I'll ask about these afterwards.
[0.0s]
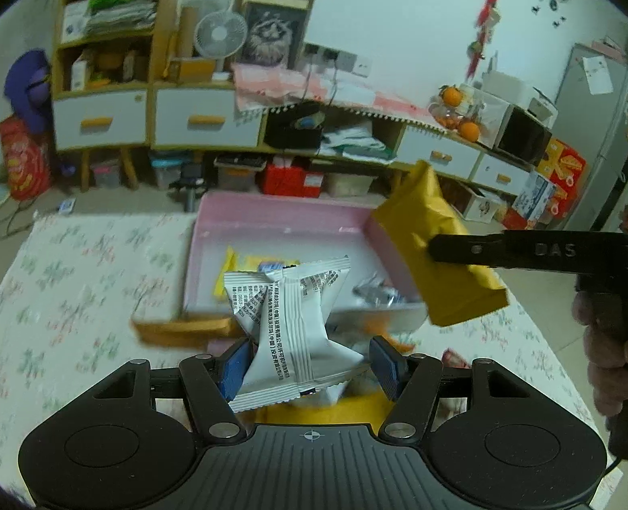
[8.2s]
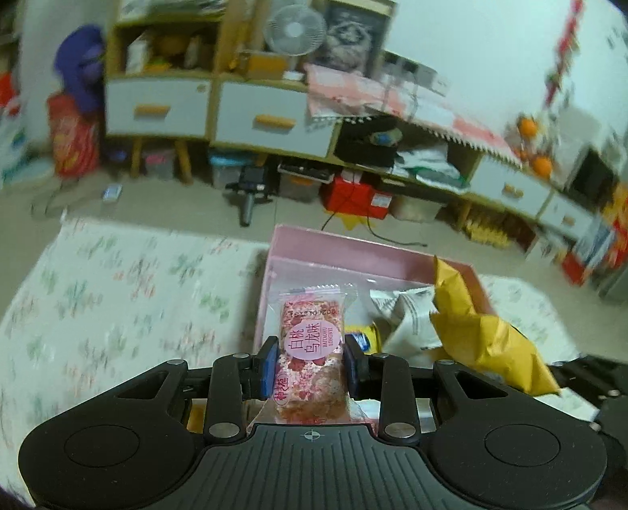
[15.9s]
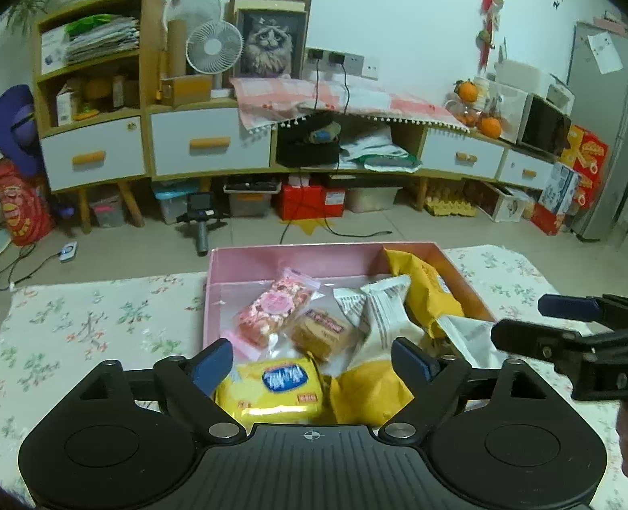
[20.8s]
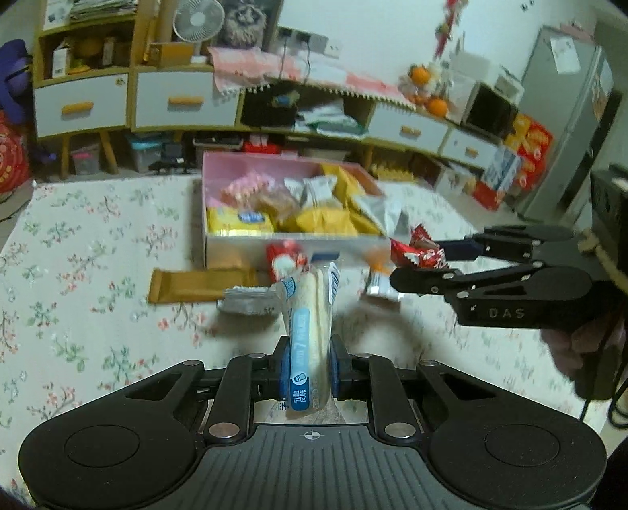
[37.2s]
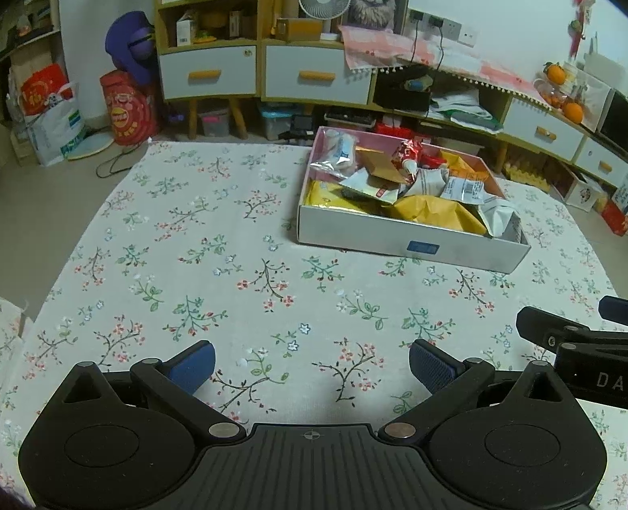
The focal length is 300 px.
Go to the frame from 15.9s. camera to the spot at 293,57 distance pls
approximately 91.6 centimeters
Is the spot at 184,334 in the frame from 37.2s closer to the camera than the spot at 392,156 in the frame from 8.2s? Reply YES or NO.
YES
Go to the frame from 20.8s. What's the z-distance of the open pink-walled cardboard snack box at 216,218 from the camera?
approximately 30.2 centimeters
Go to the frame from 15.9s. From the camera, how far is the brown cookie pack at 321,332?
approximately 23.6 centimeters
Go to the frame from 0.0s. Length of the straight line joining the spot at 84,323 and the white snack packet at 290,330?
approximately 24.2 centimeters
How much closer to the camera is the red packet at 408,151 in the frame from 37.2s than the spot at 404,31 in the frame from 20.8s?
80.2 centimeters
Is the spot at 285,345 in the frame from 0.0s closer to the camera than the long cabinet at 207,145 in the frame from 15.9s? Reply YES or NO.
YES
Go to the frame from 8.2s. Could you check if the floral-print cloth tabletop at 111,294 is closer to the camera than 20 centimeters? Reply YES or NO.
NO
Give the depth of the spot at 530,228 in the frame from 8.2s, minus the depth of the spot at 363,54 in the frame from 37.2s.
38.2 centimeters
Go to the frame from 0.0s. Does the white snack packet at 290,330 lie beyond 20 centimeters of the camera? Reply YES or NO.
NO
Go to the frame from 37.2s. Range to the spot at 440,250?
approximately 27.9 centimeters
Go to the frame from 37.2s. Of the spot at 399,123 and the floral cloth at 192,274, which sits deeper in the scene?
the spot at 399,123
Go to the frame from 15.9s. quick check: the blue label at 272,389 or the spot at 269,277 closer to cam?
the blue label at 272,389
